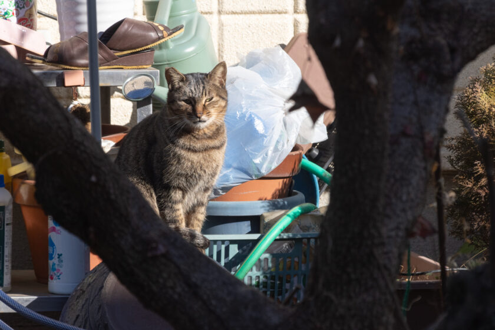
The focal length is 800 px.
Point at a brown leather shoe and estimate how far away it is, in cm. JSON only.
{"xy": [80, 55], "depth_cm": 159.6}
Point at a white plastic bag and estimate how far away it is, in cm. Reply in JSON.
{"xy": [261, 117], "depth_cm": 177.1}
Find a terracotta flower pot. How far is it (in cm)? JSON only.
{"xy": [37, 227], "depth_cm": 162.6}
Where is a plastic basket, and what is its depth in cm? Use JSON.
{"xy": [269, 264], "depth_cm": 162.6}
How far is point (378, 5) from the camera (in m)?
0.79
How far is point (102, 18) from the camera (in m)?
1.80
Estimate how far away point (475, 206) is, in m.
1.62
